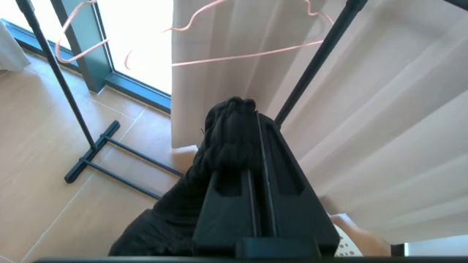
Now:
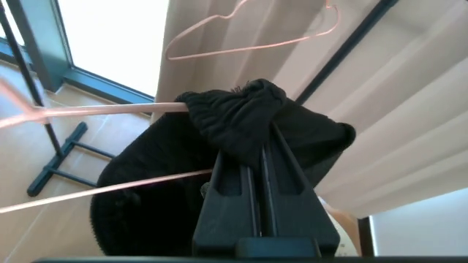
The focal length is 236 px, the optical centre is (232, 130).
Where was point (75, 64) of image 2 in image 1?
[115, 69]
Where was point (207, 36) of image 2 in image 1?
[215, 43]
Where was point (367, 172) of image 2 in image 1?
[395, 192]
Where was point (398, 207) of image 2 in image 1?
[440, 237]
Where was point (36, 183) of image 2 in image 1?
[72, 171]
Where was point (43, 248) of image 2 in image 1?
[71, 229]
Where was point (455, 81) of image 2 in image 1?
out of view
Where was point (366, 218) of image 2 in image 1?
[401, 245]
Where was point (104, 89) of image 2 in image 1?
[138, 91]
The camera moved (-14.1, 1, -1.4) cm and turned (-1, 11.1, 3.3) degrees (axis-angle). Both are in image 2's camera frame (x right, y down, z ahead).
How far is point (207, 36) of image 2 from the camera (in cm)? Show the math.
In image 1: (215, 43)
Lens distortion: small
Corrected for the turn = (215, 43) rotated by (1, -11.1, -3.3) degrees = (162, 38)
Shift in x = 162 - 207 = -45 px
Pixels from centre = 162 - 232 = -70 px
Depth = (focal length × move right - pixels from centre × move ahead) / shift = (236 × (-14.1) - (-70) × (-1.4)) / (-45) = (-3327.6 - 98) / (-45) = -3425.6 / (-45) = 76.1 cm
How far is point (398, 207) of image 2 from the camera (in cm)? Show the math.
In image 1: (440, 237)
Lens distortion: small
Corrected for the turn = (440, 237) rotated by (1, -11.1, -3.3) degrees = (373, 209)
Shift in x = 373 - 398 = -25 px
Pixels from centre = 373 - 232 = 141 px
Depth = (focal length × move right - pixels from centre × move ahead) / shift = (236 × (-14.1) - 141 × (-1.4)) / (-25) = (-3327.6 - (-197.4)) / (-25) = -3130.2 / (-25) = 125.2 cm
